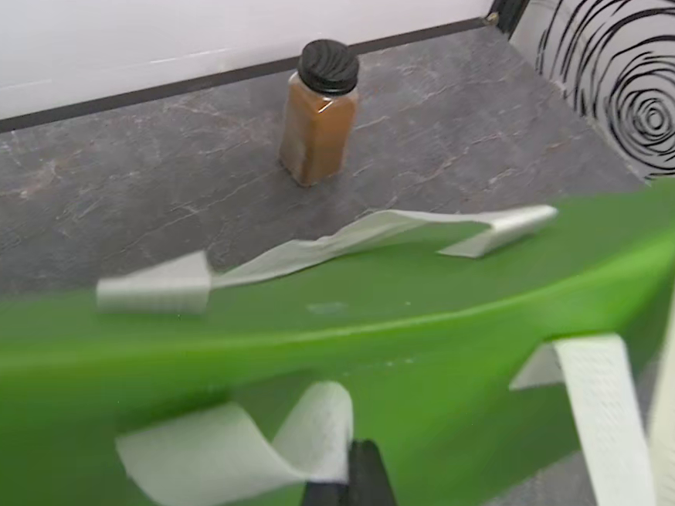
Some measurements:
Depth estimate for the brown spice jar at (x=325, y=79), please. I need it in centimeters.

35.3cm.

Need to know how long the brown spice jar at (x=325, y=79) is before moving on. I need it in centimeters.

11.1cm.

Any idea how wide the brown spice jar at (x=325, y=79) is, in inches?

2.1in.

